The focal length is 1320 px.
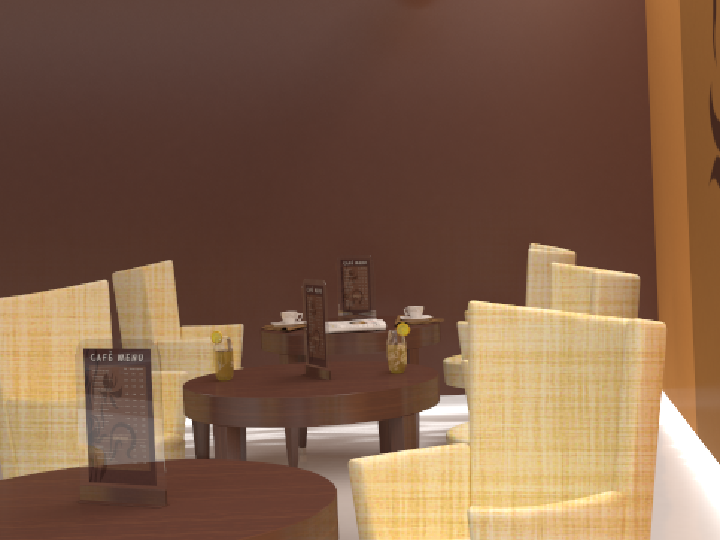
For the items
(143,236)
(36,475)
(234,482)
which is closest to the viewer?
(234,482)

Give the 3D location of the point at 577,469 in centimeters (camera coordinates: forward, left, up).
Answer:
(308, -51, -46)

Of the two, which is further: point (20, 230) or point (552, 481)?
point (20, 230)

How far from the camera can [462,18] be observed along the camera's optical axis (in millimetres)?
7765

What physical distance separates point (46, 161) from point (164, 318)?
1580mm

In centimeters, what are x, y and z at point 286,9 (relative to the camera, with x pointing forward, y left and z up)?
(781, 43, 155)

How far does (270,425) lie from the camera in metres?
4.12

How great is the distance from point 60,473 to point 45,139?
4954mm

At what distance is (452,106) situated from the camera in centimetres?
780

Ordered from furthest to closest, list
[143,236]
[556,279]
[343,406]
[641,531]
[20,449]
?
1. [143,236]
2. [556,279]
3. [20,449]
4. [343,406]
5. [641,531]

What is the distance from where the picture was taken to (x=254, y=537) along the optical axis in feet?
7.91

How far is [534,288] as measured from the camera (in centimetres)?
625

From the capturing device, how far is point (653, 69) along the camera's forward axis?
24.3 feet

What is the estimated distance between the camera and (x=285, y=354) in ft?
20.2

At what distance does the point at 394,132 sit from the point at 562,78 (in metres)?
1.04

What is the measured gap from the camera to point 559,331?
10.3ft

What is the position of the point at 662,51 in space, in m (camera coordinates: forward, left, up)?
(6.93, -1.60, 1.16)

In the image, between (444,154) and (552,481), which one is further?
(444,154)

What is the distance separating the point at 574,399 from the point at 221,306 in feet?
16.3

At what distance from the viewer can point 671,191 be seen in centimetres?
682

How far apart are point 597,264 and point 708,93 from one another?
2.49m

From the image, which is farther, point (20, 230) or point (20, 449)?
point (20, 230)

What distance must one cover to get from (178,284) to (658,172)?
2865mm
